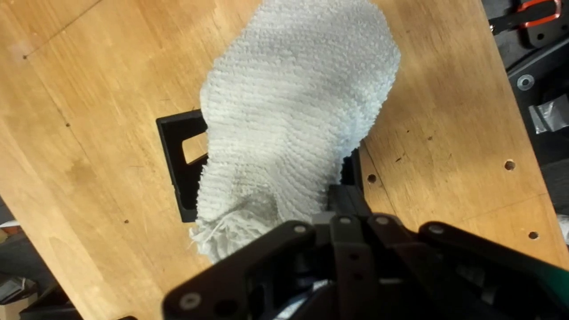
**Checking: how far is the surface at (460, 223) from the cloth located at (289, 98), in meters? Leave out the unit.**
0.271

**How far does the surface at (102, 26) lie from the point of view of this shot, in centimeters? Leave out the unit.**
35.3

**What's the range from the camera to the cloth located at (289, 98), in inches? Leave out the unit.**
6.9

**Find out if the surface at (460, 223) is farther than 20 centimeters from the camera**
Yes.

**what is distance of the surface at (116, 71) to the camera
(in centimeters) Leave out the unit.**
36.4

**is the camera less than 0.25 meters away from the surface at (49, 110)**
No.

